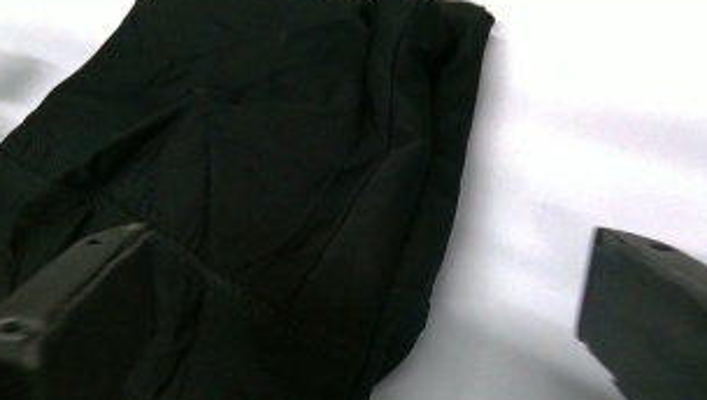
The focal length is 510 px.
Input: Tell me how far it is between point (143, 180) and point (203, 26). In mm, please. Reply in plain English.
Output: The distance from point (143, 180) to point (203, 26) is 80 mm.
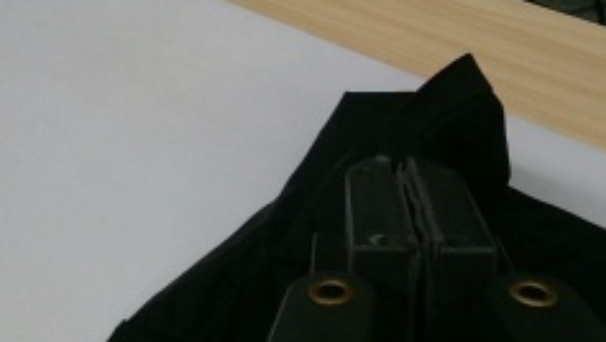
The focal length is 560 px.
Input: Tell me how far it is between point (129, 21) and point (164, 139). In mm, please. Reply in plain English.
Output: The distance from point (129, 21) to point (164, 139) is 93 mm.
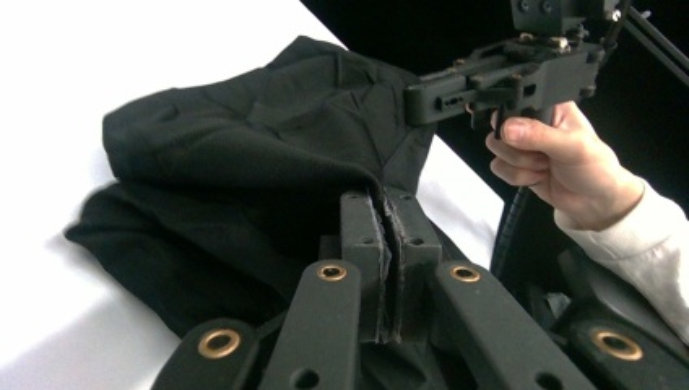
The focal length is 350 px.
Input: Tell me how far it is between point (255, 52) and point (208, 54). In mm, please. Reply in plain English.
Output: The distance from point (255, 52) to point (208, 54) is 56 mm.
